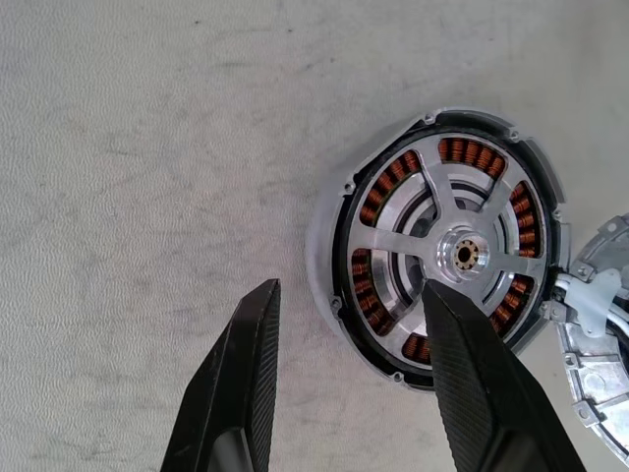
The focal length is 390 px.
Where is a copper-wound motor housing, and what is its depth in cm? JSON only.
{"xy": [453, 204], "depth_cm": 13.3}
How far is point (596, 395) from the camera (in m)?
0.121
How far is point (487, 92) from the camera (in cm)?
15.8
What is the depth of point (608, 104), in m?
0.187
